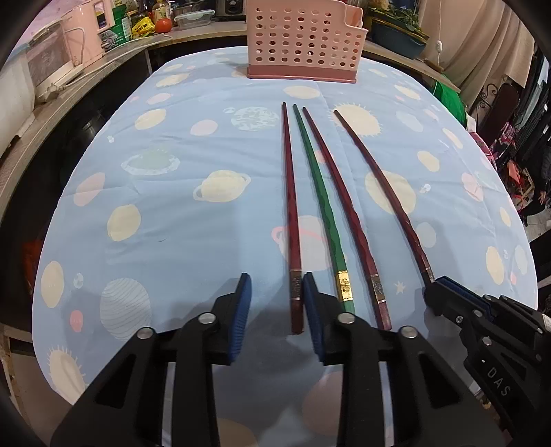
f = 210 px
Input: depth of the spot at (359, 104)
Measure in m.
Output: 0.243 meters.
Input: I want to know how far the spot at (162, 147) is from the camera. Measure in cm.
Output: 18.5 centimeters.
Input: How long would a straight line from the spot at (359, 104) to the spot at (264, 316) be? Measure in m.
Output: 0.281 meters.
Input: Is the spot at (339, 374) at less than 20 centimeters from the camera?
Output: Yes.
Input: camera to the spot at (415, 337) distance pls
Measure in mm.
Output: 59 millimeters.
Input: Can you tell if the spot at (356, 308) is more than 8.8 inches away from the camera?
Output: No.
